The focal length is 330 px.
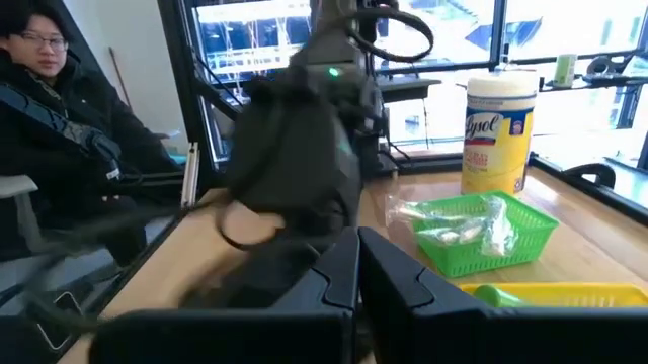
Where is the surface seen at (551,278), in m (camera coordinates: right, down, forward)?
(0.255, 0.111, 0.373)

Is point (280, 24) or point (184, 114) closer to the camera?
point (184, 114)

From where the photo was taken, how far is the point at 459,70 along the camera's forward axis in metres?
3.379

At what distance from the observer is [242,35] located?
10.356 feet

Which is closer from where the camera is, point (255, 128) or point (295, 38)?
point (255, 128)

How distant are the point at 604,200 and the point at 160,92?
331.5 cm

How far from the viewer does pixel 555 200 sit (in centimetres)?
55.5

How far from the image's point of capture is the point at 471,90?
1.737 feet

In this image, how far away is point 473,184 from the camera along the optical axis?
0.568 meters

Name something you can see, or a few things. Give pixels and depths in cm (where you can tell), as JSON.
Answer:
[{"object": "green basket", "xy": [476, 233], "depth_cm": 36.0}, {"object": "person", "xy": [51, 120]}]

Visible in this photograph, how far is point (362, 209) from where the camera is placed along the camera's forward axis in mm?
581

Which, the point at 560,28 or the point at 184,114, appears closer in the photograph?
the point at 184,114

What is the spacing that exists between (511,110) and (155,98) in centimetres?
324.0

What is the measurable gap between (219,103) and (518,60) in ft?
11.426

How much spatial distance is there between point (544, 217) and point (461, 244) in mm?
129

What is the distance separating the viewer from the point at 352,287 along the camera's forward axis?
0.214ft

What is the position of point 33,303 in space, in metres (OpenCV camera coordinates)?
(-0.284, 0.117, 0.311)

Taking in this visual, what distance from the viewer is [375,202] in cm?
60.5
